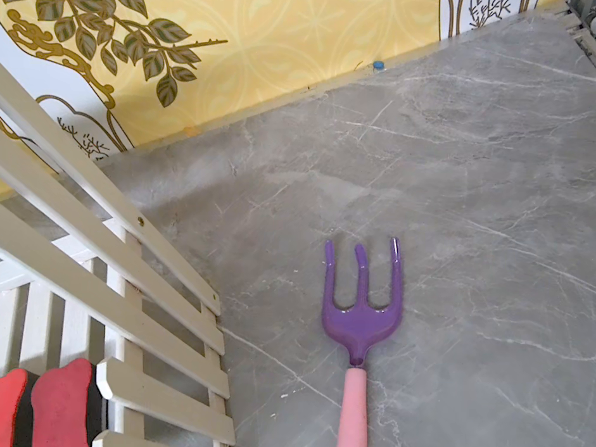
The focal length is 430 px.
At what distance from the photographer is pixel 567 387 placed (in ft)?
1.011

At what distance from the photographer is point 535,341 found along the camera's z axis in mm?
332

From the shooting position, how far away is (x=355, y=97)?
21.02 inches

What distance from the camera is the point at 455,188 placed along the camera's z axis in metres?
0.427

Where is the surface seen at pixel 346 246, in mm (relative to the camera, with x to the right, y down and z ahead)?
(49, 23, 424)

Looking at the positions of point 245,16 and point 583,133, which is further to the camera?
point 245,16

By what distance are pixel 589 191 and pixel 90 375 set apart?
16.78 inches

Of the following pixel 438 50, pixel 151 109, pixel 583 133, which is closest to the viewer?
pixel 583 133

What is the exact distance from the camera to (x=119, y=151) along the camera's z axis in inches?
24.56

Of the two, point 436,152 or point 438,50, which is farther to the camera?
point 438,50

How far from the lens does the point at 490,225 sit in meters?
0.395

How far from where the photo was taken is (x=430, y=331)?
35.7 cm

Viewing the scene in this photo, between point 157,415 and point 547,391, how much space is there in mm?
281

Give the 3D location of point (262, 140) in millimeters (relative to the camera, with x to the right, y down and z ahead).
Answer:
(-42, -92, 536)

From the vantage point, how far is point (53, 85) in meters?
0.541

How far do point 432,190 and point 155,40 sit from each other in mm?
355

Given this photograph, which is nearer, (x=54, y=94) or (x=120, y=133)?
(x=54, y=94)

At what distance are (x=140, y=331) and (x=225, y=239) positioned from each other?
0.208 meters

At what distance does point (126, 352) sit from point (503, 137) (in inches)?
15.72

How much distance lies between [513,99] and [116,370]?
0.453 meters

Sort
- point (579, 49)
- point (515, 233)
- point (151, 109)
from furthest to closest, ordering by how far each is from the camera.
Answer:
point (151, 109)
point (579, 49)
point (515, 233)

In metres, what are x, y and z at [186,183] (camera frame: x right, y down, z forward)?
(-0.135, -0.043, 0.531)

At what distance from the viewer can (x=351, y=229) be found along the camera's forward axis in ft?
1.420
